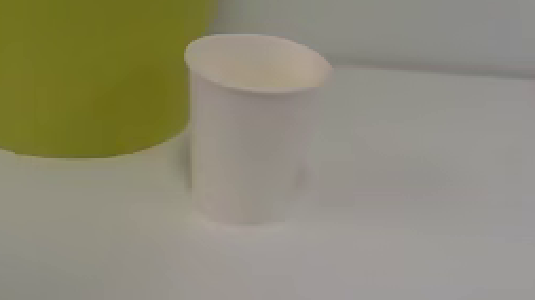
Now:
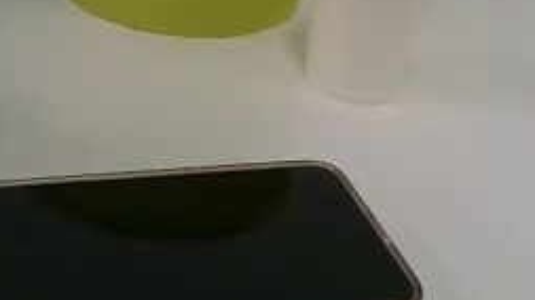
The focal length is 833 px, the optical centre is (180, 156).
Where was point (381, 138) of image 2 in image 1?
[265, 264]
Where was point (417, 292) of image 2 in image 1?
out of view
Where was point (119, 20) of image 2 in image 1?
[3, 145]
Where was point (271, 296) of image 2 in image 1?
out of view
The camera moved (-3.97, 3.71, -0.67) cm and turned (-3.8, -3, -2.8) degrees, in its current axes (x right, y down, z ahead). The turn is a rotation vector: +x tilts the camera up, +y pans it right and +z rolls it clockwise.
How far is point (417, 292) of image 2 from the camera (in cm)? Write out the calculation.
Same point in image 1: out of view, so can't triangulate
Estimated depth ~ 26.1 cm
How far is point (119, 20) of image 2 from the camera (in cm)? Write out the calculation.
Same point in image 1: (3, 145)
Lens distortion: small
Without the rotation = (3, 145) rotated by (3.8, 3, 2.8) degrees = (50, 82)
Disparity in x = 50 - 119 = -69 px
Pixels from centre = 50 - 180 = -130 px
Depth = (focal length * move right - pixels from centre * move ahead) / disparity = (833 * (-3.97) - (-130) * (-0.67)) / (-69) = (-3307.01 - 87.1) / (-69) = -3394.11 / (-69) = 49.2 cm
